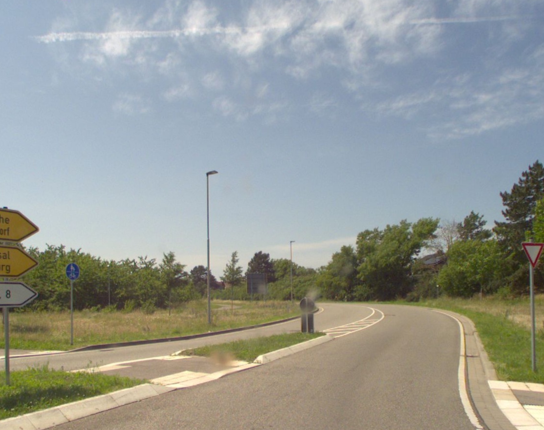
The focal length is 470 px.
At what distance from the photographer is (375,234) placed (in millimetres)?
80304

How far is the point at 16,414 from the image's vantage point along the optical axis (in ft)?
16.4

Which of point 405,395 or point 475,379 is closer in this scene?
point 405,395

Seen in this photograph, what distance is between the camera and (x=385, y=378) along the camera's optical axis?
9.31 metres

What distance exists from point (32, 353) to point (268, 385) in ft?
30.9

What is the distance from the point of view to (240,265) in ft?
139

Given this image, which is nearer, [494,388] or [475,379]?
[494,388]

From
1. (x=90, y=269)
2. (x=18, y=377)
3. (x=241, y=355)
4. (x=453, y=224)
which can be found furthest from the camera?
(x=453, y=224)

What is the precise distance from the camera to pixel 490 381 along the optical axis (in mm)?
9034

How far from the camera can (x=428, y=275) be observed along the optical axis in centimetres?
6896

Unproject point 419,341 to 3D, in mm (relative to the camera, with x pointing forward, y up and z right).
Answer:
(17416, -4556, 5273)

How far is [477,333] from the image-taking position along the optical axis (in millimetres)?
19265

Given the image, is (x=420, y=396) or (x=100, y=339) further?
(x=100, y=339)

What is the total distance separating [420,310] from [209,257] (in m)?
21.4

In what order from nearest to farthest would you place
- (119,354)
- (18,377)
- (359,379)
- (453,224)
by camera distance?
(18,377) < (359,379) < (119,354) < (453,224)

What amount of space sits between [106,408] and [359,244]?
71.2 metres

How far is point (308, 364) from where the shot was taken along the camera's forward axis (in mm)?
11177

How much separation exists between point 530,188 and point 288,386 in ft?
168

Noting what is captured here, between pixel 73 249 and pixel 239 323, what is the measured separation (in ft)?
149

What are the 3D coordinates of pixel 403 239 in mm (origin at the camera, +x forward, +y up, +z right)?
(72611, -3908, 18697)

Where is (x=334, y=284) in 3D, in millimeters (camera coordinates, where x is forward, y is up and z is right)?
(80420, -11747, 10121)

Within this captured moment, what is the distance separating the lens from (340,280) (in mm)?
80909

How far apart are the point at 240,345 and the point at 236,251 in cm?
2887
